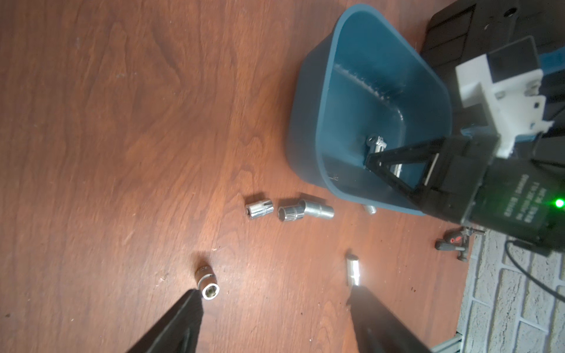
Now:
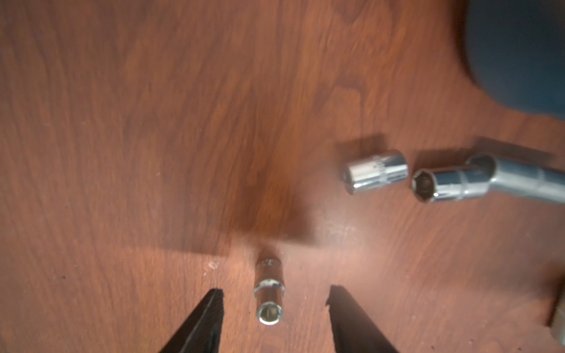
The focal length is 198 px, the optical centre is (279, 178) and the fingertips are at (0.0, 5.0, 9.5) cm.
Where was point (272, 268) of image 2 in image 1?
[208, 270]
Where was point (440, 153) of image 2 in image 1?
[287, 200]
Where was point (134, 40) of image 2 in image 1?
[136, 140]
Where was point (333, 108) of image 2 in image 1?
[240, 179]
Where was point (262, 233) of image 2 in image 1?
[201, 249]
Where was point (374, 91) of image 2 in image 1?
[257, 172]
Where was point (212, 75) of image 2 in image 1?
[179, 161]
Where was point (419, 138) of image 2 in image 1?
[278, 193]
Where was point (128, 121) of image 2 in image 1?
[120, 182]
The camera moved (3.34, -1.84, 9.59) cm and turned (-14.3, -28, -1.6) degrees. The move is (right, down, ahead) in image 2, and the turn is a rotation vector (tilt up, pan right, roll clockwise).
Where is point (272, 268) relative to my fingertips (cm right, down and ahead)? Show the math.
In image 1: (208, 270)
Lens distortion: small
Without the rotation = (208, 270) rotated by (14.3, 28, 1.6) degrees = (308, 211)
Disparity in y = 211 - 268 = -57 px
Pixels from centre = 211 - 178 = 33 px
Depth = (focal length * move down - pixels from centre * move ahead) / disparity = (198 * (-1.84) - 33 * 9.59) / (-57) = (-364.32 - 316.47) / (-57) = -680.79 / (-57) = 11.9 cm
Right of the camera ≈ -0.4 cm
Down from the camera ≈ 5.0 cm
Offset = (right, down, depth) - fingertips = (-0.4, 5.0, 11.9) - (0.0, 5.0, 9.5) = (-0.4, 0.0, 2.4) cm
Between the fingers? no
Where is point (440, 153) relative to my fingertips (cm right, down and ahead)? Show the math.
In image 1: (287, 200)
Lens distortion: small
Without the rotation = (287, 200) rotated by (14.3, 28, 1.6) degrees = (396, 151)
Disparity in x = 396 - 440 = -44 px
Pixels from centre = 396 - 279 = 117 px
Depth = (focal length * move right - pixels from centre * move ahead) / disparity = (198 * 3.34 - 117 * 9.59) / (-44) = (661.32 - 1122.03) / (-44) = -460.71 / (-44) = 10.5 cm
Right of the camera = (x - centre x) * depth / focal length = (440 - 279) * 10.5 / 198 = 8.5 cm
Down from the camera = (y - centre y) * depth / focal length = (153 - 178) * 10.5 / 198 = -1.3 cm
Offset = (right, down, depth) - fingertips = (8.5, -1.3, 10.5) - (0.0, 5.0, 9.5) = (8.5, -6.3, 1.0) cm
Between the fingers? no
